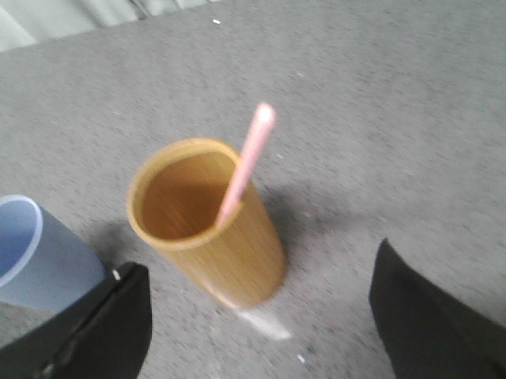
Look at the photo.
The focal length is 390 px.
Before approaching the pale pink chopstick at (244,163), the arm must first move 0.007 m left and 0.010 m up.
